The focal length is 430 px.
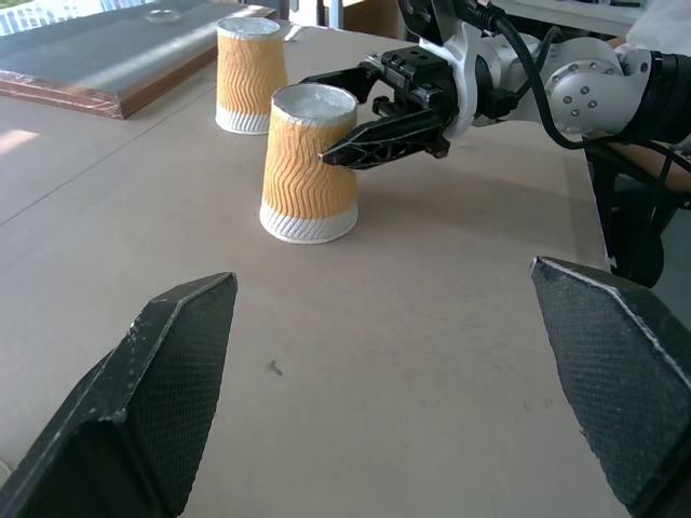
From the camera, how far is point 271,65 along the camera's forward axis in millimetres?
386

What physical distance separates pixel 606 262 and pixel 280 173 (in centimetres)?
24.0

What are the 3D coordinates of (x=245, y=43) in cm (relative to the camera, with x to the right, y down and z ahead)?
(-8.5, -18.5, 36.4)

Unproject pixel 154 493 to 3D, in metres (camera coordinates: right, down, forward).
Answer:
(-0.028, 0.035, 0.063)

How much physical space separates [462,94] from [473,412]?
0.19 meters

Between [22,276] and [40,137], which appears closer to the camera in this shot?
[22,276]

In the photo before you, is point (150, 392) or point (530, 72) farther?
point (530, 72)

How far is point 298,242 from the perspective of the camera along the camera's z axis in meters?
0.30

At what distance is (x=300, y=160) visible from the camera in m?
0.26

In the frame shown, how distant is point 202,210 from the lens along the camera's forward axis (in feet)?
1.03

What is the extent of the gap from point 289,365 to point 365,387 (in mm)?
41

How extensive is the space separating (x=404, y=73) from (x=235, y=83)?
0.596 feet

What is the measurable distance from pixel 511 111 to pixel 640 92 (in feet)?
0.27

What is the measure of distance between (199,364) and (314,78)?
261 mm

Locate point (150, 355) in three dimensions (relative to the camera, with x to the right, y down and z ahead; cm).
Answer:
(-2.9, 1.4, 6.4)

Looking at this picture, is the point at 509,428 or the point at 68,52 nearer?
the point at 509,428

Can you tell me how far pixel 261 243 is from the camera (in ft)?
0.96

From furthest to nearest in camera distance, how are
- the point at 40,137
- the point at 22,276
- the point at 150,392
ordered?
1. the point at 40,137
2. the point at 22,276
3. the point at 150,392

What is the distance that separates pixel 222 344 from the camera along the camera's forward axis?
91mm

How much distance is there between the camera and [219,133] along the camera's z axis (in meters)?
0.40

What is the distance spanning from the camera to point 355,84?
0.32m

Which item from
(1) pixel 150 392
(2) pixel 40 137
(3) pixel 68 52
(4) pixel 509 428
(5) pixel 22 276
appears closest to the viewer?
(1) pixel 150 392

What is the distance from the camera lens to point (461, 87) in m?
0.27
